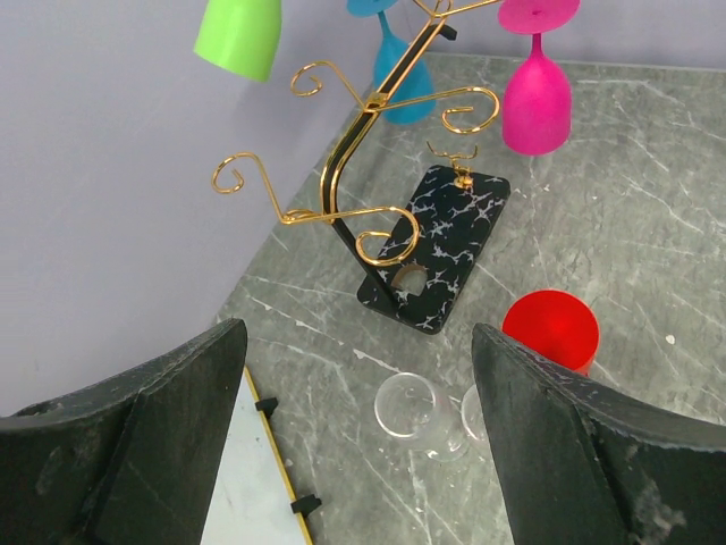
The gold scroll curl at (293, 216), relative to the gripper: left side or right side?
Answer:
left
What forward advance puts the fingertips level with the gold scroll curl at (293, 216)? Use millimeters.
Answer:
246 millimeters
